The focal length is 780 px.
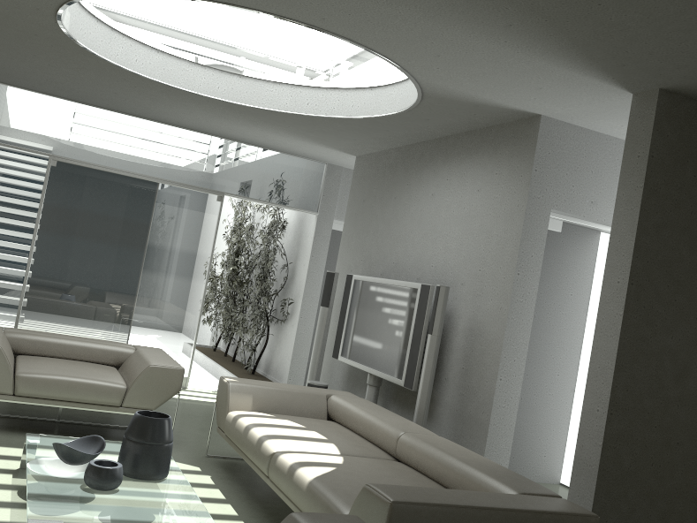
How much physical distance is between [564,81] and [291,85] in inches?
108

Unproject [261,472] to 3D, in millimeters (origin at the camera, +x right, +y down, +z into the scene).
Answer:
(-480, 1166, 4365)

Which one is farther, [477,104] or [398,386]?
[398,386]

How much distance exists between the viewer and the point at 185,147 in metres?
8.25

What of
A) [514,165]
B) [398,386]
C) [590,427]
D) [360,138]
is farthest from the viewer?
[360,138]

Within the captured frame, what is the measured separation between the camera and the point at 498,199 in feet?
18.0

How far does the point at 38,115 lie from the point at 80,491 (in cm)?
512

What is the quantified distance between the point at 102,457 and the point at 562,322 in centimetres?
317

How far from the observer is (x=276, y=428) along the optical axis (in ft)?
15.6

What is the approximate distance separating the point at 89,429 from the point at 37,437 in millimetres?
1296

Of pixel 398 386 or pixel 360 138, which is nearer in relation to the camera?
pixel 398 386

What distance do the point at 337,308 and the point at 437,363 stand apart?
215cm

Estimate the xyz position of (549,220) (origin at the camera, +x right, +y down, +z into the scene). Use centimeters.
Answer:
(140, -29, 544)

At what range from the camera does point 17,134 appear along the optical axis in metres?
7.62

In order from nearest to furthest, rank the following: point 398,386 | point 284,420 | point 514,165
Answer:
1. point 284,420
2. point 514,165
3. point 398,386

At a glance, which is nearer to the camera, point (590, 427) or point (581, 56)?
point (581, 56)

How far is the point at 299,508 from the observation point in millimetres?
3733

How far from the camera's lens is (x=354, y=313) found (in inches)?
270

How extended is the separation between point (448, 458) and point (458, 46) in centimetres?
216

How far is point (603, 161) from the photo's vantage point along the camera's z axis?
5.41 metres

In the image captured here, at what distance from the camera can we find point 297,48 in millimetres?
5621

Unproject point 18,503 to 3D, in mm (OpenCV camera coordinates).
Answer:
(-1627, 1192, 3891)

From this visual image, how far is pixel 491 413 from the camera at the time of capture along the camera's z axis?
16.8 feet
